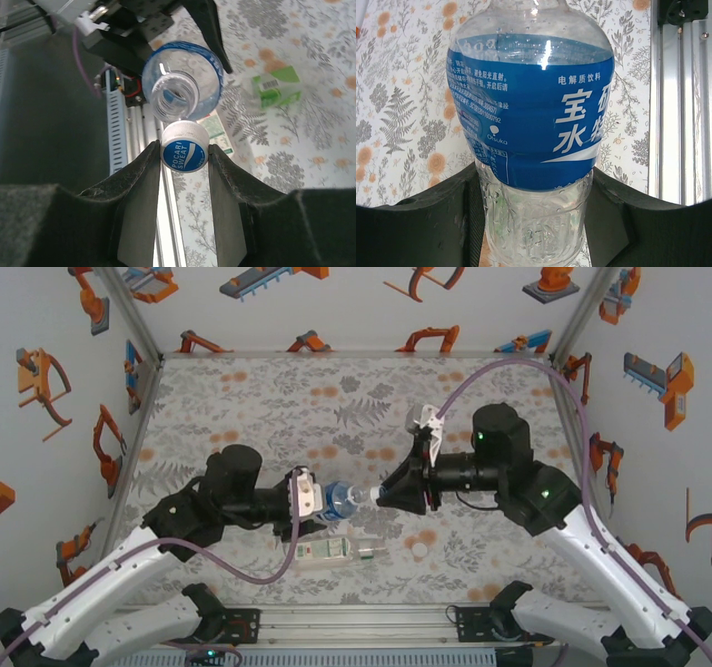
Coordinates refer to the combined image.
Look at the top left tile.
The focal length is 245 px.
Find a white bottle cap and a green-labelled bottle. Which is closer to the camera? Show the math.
White bottle cap: pixel (183, 149), depth ≈ 13.8 cm
Green-labelled bottle: pixel (277, 85), depth ≈ 42.3 cm
Depths: 13.8 < 42.3
Answer: white bottle cap
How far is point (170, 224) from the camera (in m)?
0.075
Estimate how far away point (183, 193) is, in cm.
45.0
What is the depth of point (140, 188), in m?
0.078
